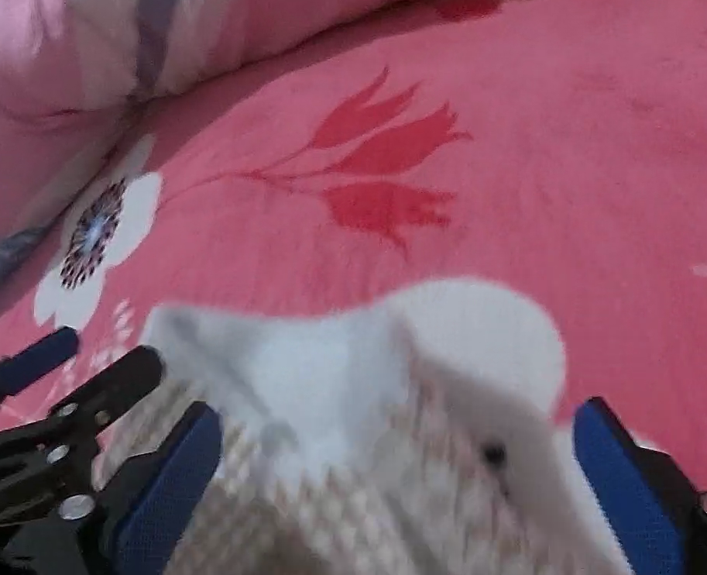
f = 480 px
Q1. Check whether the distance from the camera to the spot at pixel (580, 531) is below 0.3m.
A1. Yep.

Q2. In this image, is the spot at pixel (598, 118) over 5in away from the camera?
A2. Yep.

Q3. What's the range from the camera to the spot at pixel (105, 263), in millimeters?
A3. Roughly 366mm.

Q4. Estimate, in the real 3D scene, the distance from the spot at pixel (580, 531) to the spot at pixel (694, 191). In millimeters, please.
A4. Roughly 138mm.

